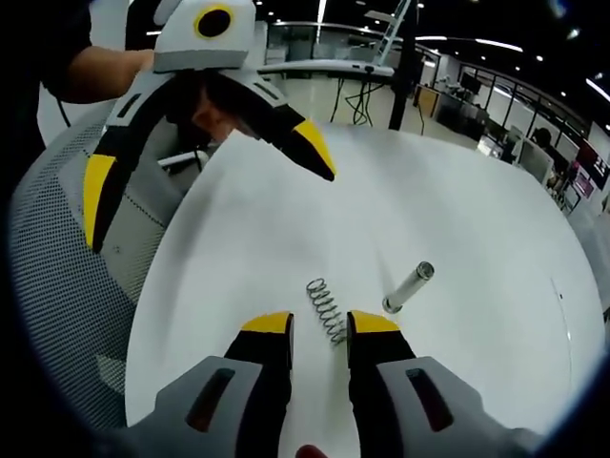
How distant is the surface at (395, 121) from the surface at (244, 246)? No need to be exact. 57 cm.
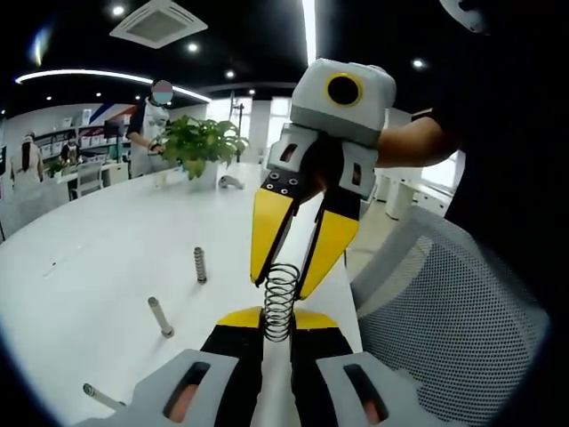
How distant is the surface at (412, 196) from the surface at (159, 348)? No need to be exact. 393 cm.
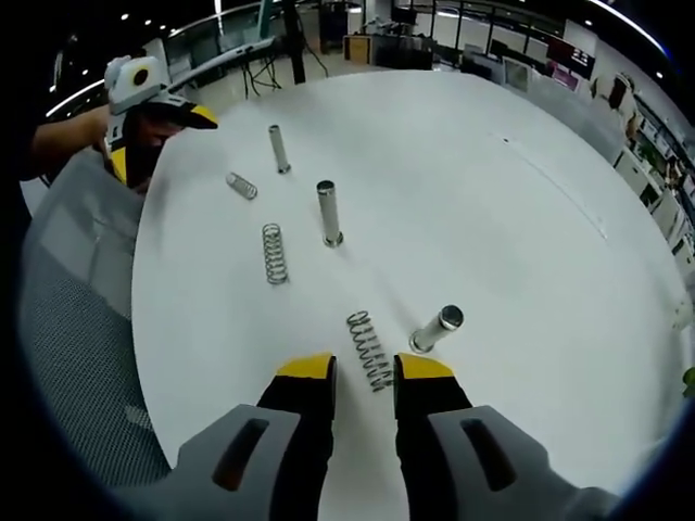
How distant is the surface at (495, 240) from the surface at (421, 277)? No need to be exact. 9 cm.
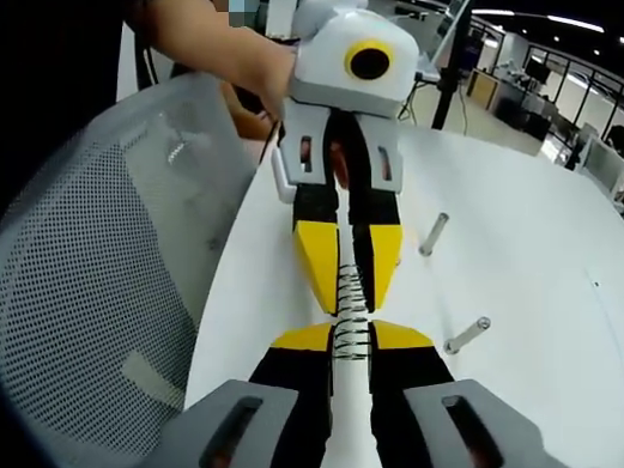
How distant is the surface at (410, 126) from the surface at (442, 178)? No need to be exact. 24 cm.
